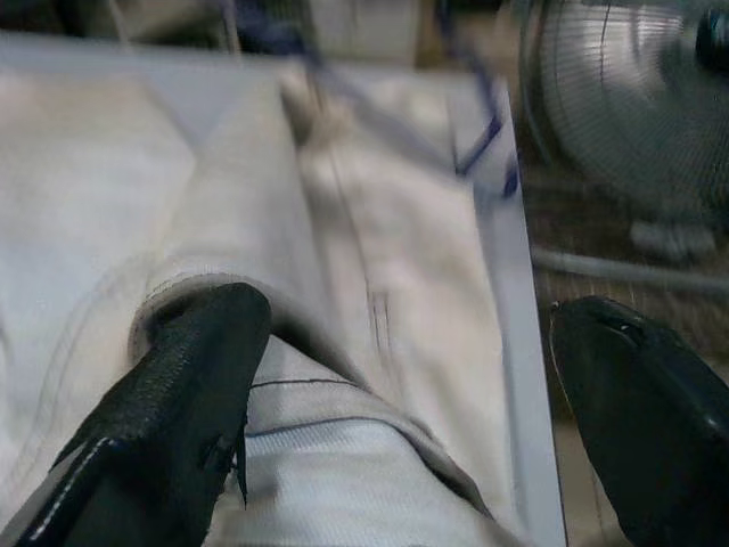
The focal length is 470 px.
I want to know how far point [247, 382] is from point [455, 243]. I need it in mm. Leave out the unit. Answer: 198
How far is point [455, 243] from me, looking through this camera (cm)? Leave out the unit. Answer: 27
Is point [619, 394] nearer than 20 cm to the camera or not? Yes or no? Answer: Yes.
